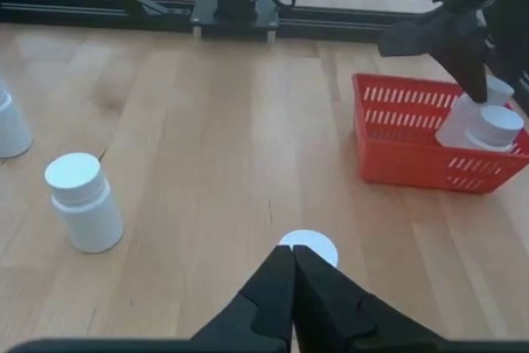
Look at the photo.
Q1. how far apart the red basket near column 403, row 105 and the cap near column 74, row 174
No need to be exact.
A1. Close to 33 cm.

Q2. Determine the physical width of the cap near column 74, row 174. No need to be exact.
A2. About 3 cm.

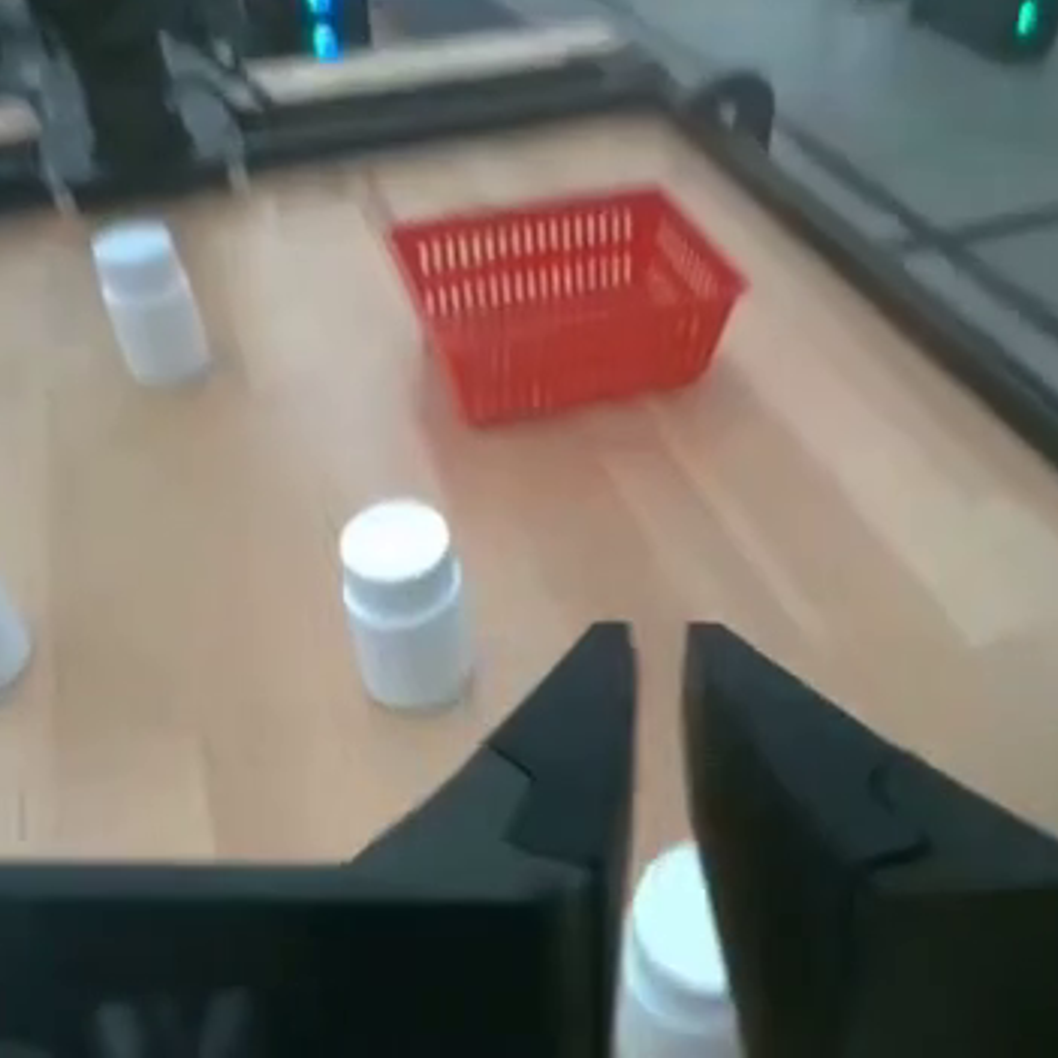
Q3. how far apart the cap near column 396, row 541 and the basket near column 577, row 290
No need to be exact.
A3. Close to 27 cm.

